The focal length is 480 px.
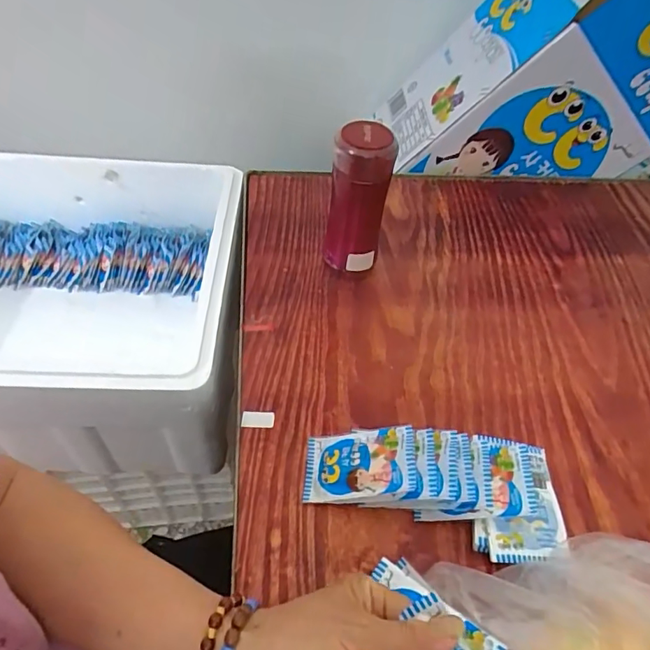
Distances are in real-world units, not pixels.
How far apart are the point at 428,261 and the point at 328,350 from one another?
0.21 meters

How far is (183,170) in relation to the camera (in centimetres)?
73.6

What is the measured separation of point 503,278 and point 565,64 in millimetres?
313

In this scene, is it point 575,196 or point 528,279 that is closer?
point 528,279

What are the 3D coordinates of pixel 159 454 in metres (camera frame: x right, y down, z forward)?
(-0.207, 0.162, 0.596)

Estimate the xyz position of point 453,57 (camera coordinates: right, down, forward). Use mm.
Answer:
(216, -450, 802)

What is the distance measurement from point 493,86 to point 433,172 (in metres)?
0.15

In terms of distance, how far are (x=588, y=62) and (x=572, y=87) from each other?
0.04 meters

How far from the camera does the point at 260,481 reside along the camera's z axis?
44.3cm

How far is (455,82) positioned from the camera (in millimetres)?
780

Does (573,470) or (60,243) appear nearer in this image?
(573,470)

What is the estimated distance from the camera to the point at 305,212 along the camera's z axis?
0.70m

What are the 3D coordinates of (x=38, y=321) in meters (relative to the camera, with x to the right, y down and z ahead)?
(-0.507, -0.007, 0.843)

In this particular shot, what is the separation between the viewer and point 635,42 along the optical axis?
2.090 feet

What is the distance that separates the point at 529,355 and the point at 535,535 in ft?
0.73

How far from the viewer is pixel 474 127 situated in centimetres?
74.1

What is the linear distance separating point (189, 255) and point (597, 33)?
657 mm

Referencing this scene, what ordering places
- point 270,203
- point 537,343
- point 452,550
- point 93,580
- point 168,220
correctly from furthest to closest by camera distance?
1. point 168,220
2. point 270,203
3. point 537,343
4. point 452,550
5. point 93,580

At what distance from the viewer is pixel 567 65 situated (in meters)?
0.66

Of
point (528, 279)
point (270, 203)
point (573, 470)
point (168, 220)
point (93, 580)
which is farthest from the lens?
point (168, 220)

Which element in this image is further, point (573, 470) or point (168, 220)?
point (168, 220)

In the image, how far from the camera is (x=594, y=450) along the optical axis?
0.49 metres

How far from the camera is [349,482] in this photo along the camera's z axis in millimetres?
429
